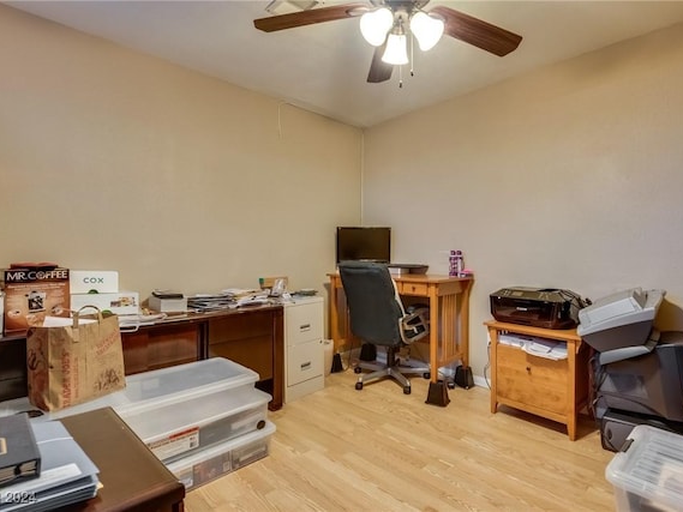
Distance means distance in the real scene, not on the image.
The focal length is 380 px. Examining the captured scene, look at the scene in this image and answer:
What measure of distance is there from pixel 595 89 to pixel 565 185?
0.63m

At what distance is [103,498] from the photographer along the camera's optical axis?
593 mm

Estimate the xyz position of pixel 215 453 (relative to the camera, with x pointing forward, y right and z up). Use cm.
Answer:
(185, -61, -96)

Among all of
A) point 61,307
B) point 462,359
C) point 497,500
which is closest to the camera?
point 497,500

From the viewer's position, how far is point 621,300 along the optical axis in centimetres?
192

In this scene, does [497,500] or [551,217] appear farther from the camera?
[551,217]

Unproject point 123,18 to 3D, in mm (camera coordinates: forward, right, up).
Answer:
(2127, -1211, 1321)

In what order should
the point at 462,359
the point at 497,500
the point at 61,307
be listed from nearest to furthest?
the point at 497,500, the point at 61,307, the point at 462,359

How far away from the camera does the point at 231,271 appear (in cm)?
298

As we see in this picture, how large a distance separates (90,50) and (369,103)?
79.2 inches

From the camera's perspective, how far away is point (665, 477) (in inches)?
43.2

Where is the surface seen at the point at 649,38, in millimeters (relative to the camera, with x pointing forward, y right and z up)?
(2212, 1865, 1312)

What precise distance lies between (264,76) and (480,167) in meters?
1.82

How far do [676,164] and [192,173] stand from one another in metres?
3.09

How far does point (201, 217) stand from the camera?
110 inches

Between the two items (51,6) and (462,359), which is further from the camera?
(462,359)

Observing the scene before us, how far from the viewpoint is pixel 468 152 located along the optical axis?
3.10 m

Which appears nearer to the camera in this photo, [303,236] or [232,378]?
[232,378]

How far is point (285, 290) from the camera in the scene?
10.1 feet

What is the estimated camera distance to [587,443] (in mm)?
2122

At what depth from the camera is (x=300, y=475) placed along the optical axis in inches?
73.7

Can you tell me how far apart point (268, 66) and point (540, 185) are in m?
2.13

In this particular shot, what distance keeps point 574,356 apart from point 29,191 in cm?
319
